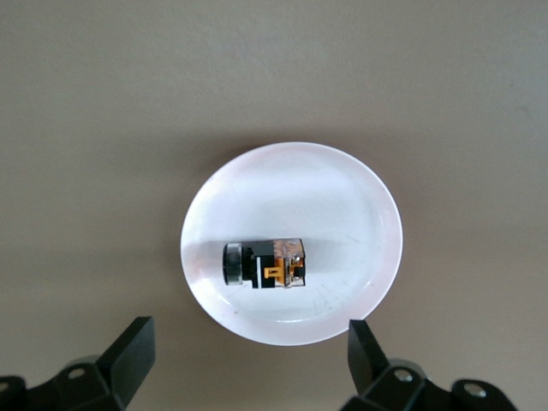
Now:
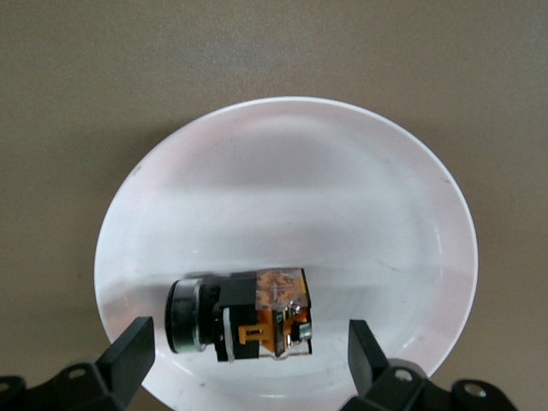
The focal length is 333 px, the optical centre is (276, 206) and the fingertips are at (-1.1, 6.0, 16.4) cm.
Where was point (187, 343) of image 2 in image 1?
[234, 279]
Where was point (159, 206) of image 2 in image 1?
[217, 200]
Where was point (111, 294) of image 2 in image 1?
[187, 252]
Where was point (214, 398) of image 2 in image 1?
[243, 320]
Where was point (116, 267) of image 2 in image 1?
[190, 236]
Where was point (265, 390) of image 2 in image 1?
[274, 317]
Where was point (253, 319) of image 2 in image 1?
[272, 264]
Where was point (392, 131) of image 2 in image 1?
[354, 162]
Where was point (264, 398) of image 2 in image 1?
[274, 322]
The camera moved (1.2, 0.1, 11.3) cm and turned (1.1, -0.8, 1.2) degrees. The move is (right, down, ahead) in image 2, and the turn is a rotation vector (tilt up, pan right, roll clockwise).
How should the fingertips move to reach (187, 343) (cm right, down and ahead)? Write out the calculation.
Match in image 1: (234, 279)
Lens distortion: small
Without the rotation = (234, 279) rotated by (-1.1, 0.8, -1.2) degrees = (240, 286)
Parallax in y = 286 - 343 = -57 px
Pixels from centre = 286 - 206 = 80 px
Depth = (focal length * move down - pixels from centre * move ahead) / parallax = (333 * 0.1 - 80 * 11.3) / (-57) = (33.3 - 904) / (-57) = -870.7 / (-57) = 15.3 cm
Right of the camera = (x - centre x) * depth / focal length = (187 - 276) * 15.3 / 333 = -4.1 cm
Down from the camera = (y - centre y) * depth / focal length = (343 - 206) * 15.3 / 333 = 6.3 cm
From the fingertips = (right, down, depth) - fingertips = (-4.1, 6.3, 15.3) - (-1.1, 6.0, 16.4) = (-3.0, 0.3, -1.1) cm
Would closing now pinch that exact spot? maybe
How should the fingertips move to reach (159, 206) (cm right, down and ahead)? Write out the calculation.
Match in image 1: (217, 200)
Lens distortion: small
Without the rotation = (217, 200) rotated by (-1.1, 0.8, -1.2) degrees = (222, 208)
Parallax in x = 222 - 159 = 63 px
Pixels from centre = 222 - 276 = -54 px
Depth = (focal length * move right - pixels from centre * move ahead) / parallax = (333 * 1.2 - (-54) * 11.3) / 63 = (399.6 - (-610.2)) / 63 = 1009.8 / 63 = 16.0 cm
Right of the camera = (x - centre x) * depth / focal length = (159 - 276) * 16.0 / 333 = -5.6 cm
Down from the camera = (y - centre y) * depth / focal length = (206 - 206) * 16.0 / 333 = 0.0 cm
From the fingertips = (right, down, depth) - fingertips = (-5.6, 0.0, 16.0) - (-1.1, 6.0, 16.4) = (-4.5, -6.0, -0.4) cm
Would closing now pinch that exact spot? no
